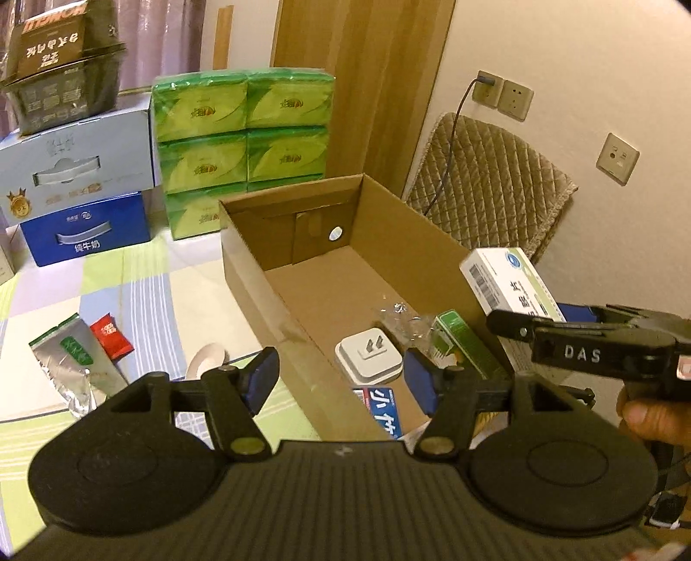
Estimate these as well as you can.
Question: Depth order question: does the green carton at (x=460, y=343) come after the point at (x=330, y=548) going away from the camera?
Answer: yes

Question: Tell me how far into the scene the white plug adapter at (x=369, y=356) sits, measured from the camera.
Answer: About 33.5 cm.

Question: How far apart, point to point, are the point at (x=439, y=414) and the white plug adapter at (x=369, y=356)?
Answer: Around 26.7 cm.

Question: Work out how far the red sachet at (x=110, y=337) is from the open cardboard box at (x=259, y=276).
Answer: Straight line: 21.6 cm.

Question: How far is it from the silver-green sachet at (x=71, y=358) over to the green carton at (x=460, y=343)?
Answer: About 42.0 cm.

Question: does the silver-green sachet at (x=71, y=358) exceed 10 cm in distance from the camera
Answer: yes

